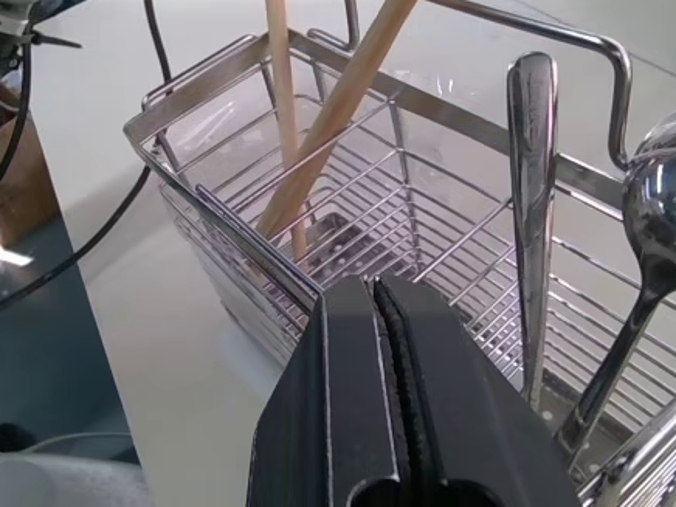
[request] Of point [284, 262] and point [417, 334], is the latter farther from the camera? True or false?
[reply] False
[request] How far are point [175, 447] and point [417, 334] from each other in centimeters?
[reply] It comes to 25.5 cm.
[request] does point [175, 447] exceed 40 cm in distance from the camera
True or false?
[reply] False
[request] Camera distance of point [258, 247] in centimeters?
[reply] I'd estimate 17.8 cm.
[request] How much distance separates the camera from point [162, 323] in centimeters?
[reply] About 34.9 cm from the camera.
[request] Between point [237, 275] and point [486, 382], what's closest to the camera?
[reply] Should be point [486, 382].
